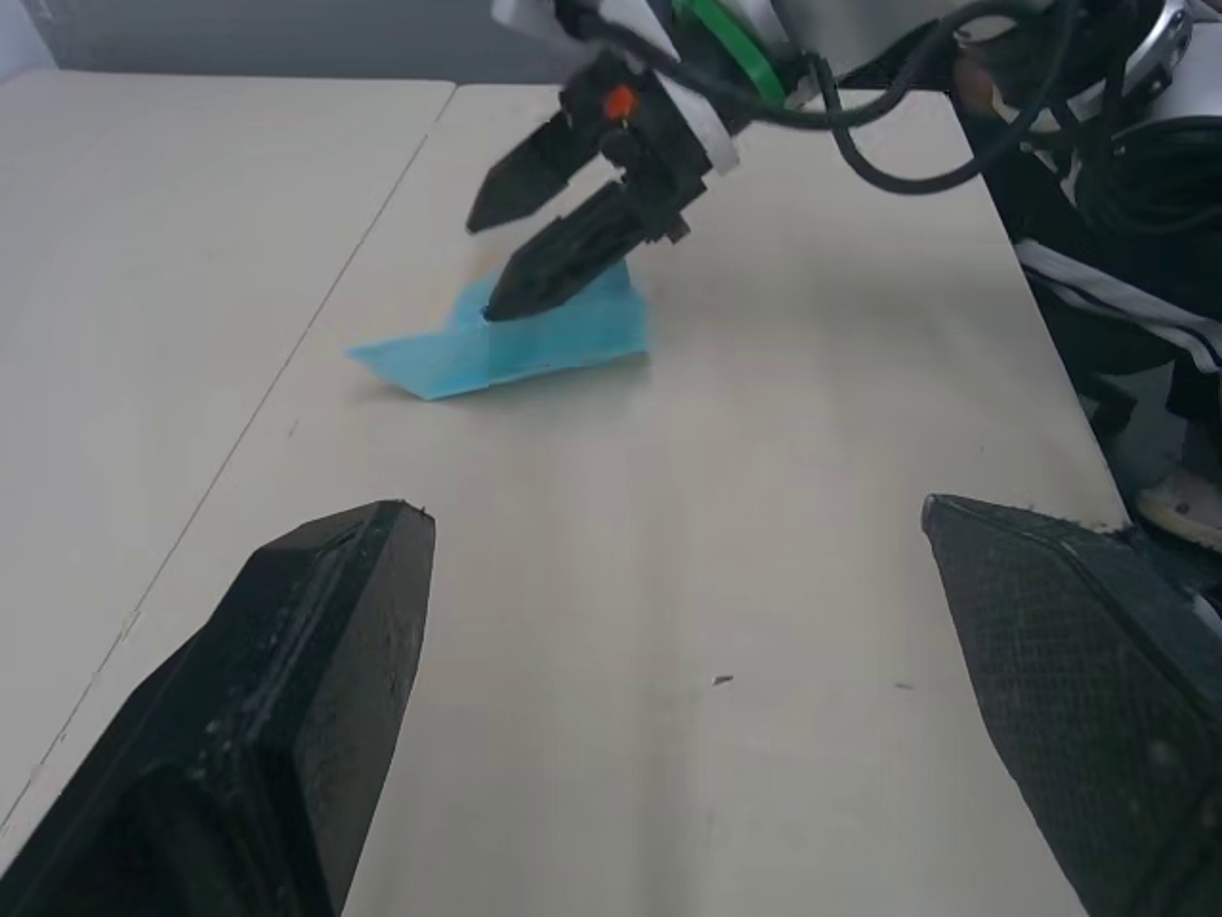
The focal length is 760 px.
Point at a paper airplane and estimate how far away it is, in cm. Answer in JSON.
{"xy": [518, 344], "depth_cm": 34.1}
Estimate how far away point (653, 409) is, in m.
0.333
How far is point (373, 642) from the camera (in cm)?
7.3
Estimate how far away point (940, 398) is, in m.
0.346
